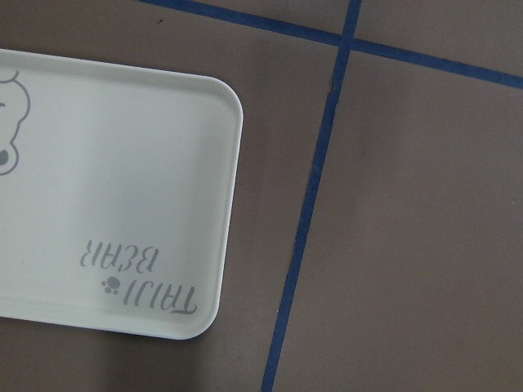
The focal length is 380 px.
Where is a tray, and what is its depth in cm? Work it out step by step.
Pixel: (118, 154)
Edge pixels: (90, 328), (123, 66)
Apparent size = sqrt((123 - 90)**2 + (328 - 66)**2) = 264 px
Real size ~ 22.7 cm
Distance = focal length * real size / apparent size = 380 * 22.7 / 264 = 32.7 cm
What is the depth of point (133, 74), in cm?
32.1
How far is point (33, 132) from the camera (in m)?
0.324
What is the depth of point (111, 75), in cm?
32.1
